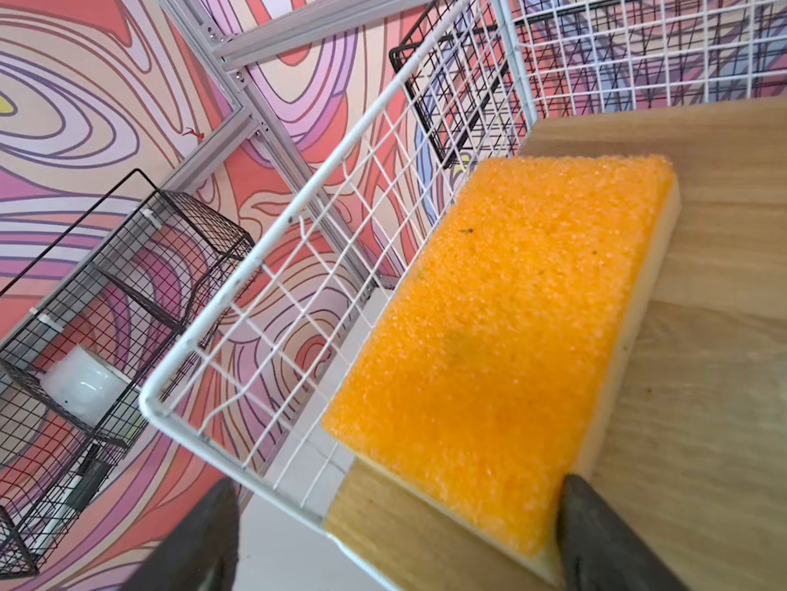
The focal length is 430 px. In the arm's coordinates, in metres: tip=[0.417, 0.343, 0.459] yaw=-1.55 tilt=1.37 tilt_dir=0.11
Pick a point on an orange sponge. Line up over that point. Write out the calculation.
Orange sponge: at (500, 336)
Going straight down, the gripper lands at: (439, 544)
Error right in the image ≈ 0.029 m
Error up in the image ≈ 0.037 m
Image right, in the arm's axes = (cos(yaw), sin(yaw)) = (cos(-1.55), sin(-1.55)) = (0.021, -1.000)
Image up, in the arm's axes = (-sin(yaw), cos(yaw)) = (1.000, 0.021)
Move = error right · image right + error up · image up = 0.029 · (0.021, -1.000) + 0.037 · (1.000, 0.021) = (0.038, -0.028) m
Goal = tip + move = (0.417, 0.343) + (0.038, -0.028) = (0.455, 0.315) m
Length of the move = √(0.038² + (-0.028)²) = 0.047 m
Lined up before the move (within 0.02 m)? 0.047 ≥ 0.02, so no
